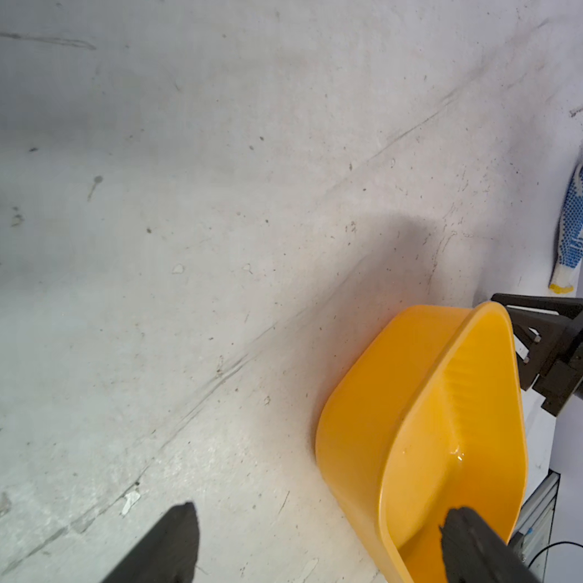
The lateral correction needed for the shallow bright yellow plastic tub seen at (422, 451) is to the right.
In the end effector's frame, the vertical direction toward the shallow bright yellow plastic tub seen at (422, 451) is down.
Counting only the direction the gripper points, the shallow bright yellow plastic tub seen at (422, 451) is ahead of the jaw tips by 18 centimeters.
